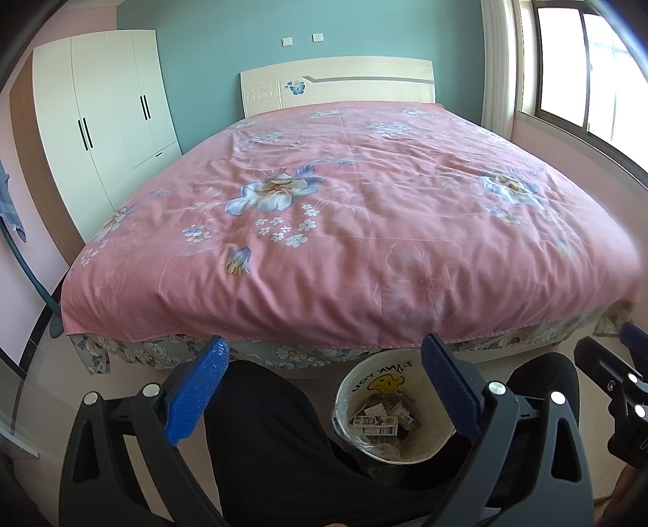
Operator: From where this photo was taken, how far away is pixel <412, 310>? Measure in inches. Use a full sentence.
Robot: The estimated depth of pixel <412, 310> from the camera is 13.6 in.
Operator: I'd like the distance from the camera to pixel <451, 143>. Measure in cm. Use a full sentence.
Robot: From the viewpoint of this photo, pixel <451, 143> is 78.3 cm away.
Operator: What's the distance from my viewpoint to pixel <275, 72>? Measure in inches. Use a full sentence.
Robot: The camera is separated from pixel <275, 72> by 66.2 in.
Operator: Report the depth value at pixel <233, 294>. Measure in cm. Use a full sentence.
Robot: Relative to the camera, pixel <233, 294> sits at a depth of 34.8 cm.
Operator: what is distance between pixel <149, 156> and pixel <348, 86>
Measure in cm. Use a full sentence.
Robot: A string stretched from pixel <149, 156> to pixel <348, 86> would measure 196.6 cm.
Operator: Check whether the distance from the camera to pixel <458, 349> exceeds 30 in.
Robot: No
